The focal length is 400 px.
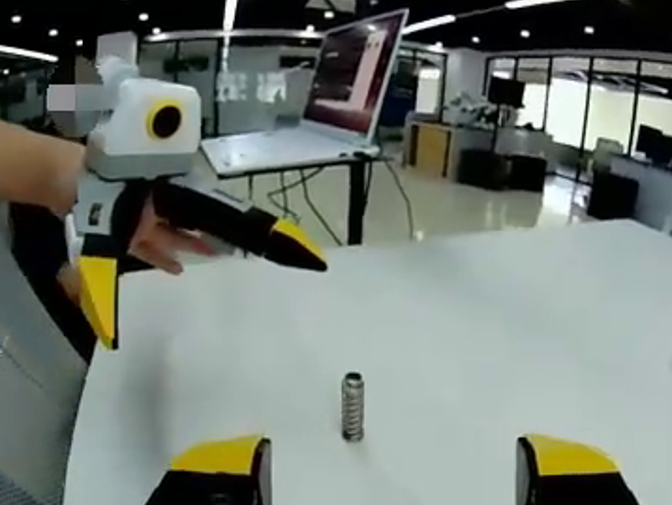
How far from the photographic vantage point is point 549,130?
5017mm

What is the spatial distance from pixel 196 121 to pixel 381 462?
0.27m

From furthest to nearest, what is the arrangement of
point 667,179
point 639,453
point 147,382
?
point 667,179
point 147,382
point 639,453

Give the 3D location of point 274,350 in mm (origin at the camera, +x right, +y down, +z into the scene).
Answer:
(-61, 95, 381)

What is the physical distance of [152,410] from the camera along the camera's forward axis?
289mm

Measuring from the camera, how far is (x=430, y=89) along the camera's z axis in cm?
538.0

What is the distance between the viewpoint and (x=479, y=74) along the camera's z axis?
17.331ft

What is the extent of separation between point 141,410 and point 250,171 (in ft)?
1.24

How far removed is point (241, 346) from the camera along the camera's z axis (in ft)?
1.26

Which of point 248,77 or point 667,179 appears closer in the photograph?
point 667,179

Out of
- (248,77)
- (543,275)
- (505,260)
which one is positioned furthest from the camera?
(248,77)

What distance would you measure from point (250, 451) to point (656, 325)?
0.54 meters

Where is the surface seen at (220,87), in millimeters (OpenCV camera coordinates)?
(-1597, -2228, 4925)

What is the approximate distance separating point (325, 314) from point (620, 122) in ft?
18.81

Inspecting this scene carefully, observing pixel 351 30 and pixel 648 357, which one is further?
pixel 351 30

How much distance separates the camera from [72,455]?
229mm

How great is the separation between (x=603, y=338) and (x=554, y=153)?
18.483 ft

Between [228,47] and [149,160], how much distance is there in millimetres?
5491

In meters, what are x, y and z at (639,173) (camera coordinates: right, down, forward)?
(3.398, -0.958, 3.509)

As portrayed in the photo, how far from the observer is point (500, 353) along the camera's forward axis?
0.37m

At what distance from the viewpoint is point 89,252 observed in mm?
184

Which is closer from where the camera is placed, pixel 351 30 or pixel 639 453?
pixel 639 453

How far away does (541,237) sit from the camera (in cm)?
73.3
